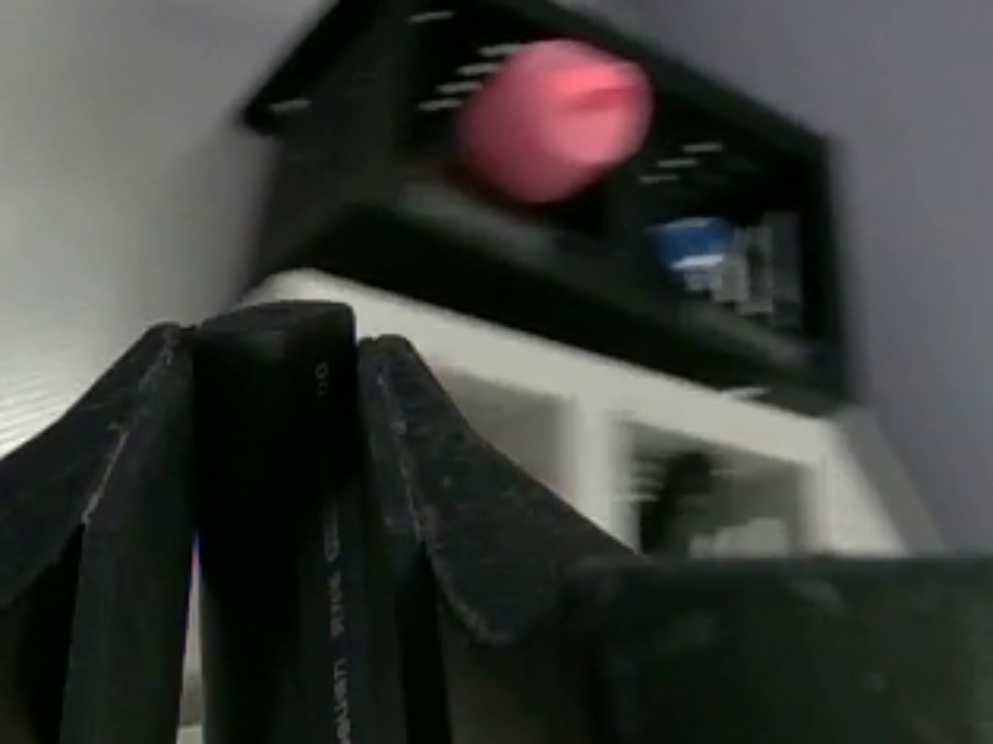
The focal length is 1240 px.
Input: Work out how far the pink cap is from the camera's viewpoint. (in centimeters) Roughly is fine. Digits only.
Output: 35
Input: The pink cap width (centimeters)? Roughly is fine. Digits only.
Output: 5
